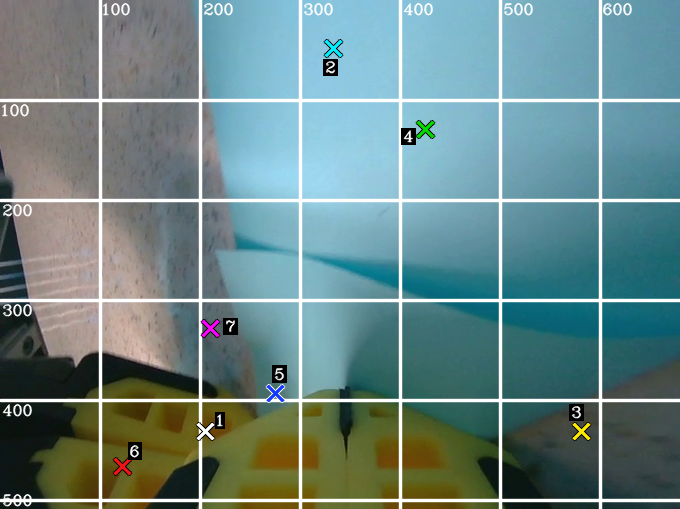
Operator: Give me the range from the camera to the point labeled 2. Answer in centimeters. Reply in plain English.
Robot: Relative to the camera, the point labeled 2 sits at a depth of 8.1 centimetres.
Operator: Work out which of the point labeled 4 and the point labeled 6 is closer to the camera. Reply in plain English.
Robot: Between the point labeled 4 and the point labeled 6, the one that comes first in depth is the point labeled 4.
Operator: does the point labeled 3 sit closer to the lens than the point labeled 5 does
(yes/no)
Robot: Yes
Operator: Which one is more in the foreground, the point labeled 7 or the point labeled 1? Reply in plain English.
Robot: Comparing the point labeled 7 and the point labeled 1, the smaller distance from the camera belongs to the point labeled 1.
